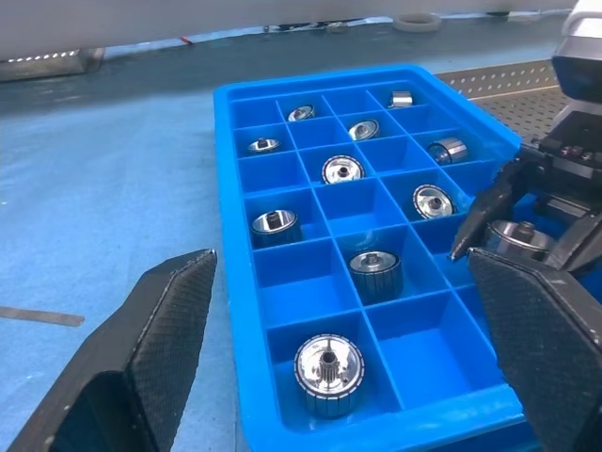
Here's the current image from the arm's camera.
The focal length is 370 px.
is the surface at (338, 193) closer than 60 cm to the camera
Format: JSON Answer: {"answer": true}
Out of the surface at (81, 261) and the surface at (429, 305), which one is the farther away? Format: JSON Answer: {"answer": "surface at (81, 261)"}
Please compute the straight-line distance between the surface at (338, 193) and the surface at (429, 305). Give it in cm. Format: JSON Answer: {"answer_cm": 11.0}
Compute the depth of the surface at (439, 213) in camera coordinates. Give it in cm. Format: JSON Answer: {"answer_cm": 26.8}
